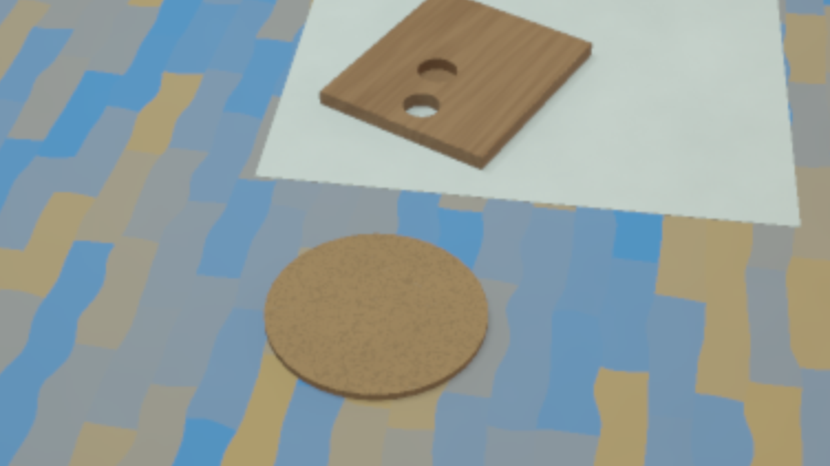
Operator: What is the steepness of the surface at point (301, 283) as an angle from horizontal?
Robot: approximately 0°
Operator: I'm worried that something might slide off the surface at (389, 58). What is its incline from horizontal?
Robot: approximately 0°
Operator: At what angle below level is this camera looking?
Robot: approximately 42°
